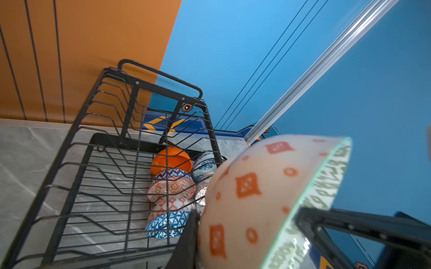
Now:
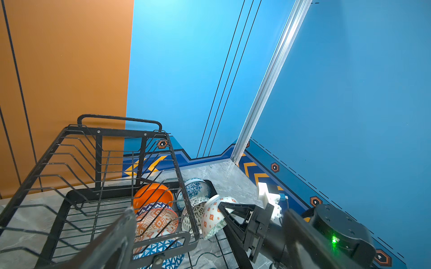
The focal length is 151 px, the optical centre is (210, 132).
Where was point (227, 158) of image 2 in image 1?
[241, 137]
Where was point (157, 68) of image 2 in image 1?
[208, 21]
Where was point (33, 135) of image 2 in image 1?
[62, 64]
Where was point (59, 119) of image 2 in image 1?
[91, 53]
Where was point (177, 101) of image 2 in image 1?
[216, 67]
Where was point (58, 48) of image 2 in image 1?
out of view
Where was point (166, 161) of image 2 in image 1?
[185, 125]
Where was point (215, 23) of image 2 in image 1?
out of view
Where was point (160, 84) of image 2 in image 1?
[205, 42]
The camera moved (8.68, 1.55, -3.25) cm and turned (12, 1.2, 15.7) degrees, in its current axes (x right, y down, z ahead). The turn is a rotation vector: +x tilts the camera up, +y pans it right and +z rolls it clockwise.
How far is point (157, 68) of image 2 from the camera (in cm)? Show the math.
In image 1: (208, 21)
Lens distortion: small, but non-square pixels can throw off triangulation
Estimated depth ≈ 45.3 cm
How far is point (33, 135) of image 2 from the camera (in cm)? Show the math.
In image 1: (62, 64)
Lens distortion: small
With the camera's turn undone = (62, 64) rotated by (-12, -1.2, -15.7) degrees = (54, 139)
Disparity in x = 54 - 33 = 21 px
Pixels from centre = 54 - 210 = -156 px
Depth = (focal length · move right - pixels from centre · move ahead) / disparity = (151 · 8.68 - (-156) · (-3.25)) / 21 = (1310.68 - 507) / 21 = 803.68 / 21 = 38.3 cm
